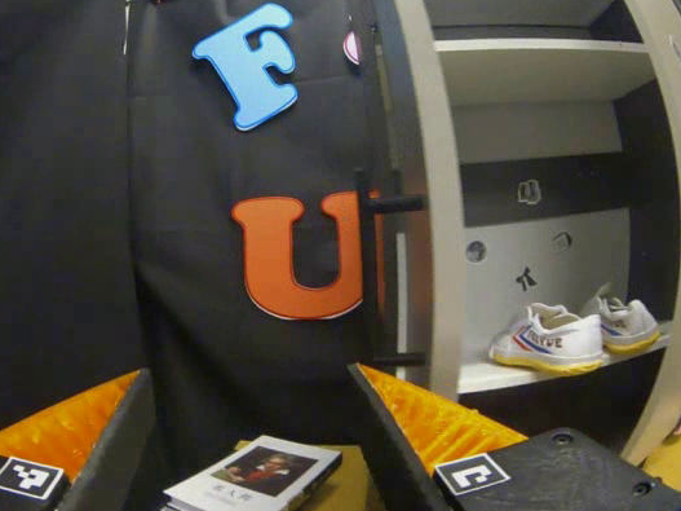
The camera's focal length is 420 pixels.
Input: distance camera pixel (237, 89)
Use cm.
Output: 71.3 cm
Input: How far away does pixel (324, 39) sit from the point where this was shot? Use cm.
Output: 71.1 cm
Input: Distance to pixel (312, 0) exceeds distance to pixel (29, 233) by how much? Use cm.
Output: 22.5 cm
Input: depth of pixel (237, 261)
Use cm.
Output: 73.4 cm
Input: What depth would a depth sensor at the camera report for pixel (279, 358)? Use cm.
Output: 74.2 cm
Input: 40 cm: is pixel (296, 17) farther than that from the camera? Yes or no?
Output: yes
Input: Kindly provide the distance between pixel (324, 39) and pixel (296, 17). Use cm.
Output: 8.7 cm
